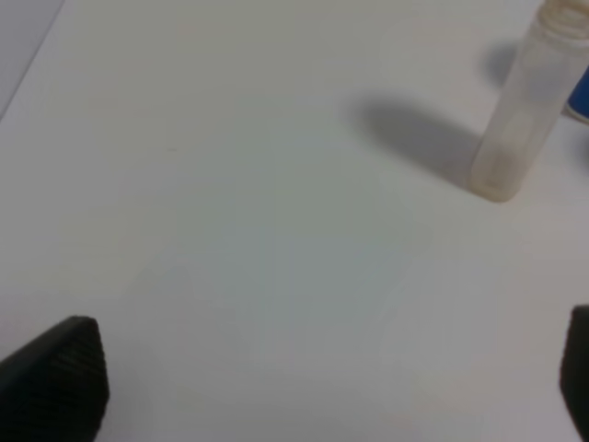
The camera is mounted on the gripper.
Depth-wise, point (99, 211) or point (379, 29): which comes first?
Depth-wise, of point (99, 211) and point (379, 29), the nearer is point (99, 211).

How far from the camera would you say point (286, 362) is?
Seen from the camera, point (286, 362) lies at a depth of 35 cm.

How far is point (471, 386) from where the picture was taken?
Point (471, 386) lies at roughly 34 cm from the camera.

Hey, which is nearer the camera, point (337, 250) or point (389, 45)?
In the comparison between point (337, 250) and point (389, 45), the closer to the camera is point (337, 250).

So how far away from us is point (450, 45) in this picture?
The estimated depth of point (450, 45) from the camera is 56 cm.

Q: distance between point (286, 362) and point (450, 45)?
The segment joining point (286, 362) and point (450, 45) has a length of 38 cm.

If you stretched a string from point (337, 250) straight to point (389, 45), how long would it be?
In the real scene, point (337, 250) and point (389, 45) are separated by 26 cm, point to point.

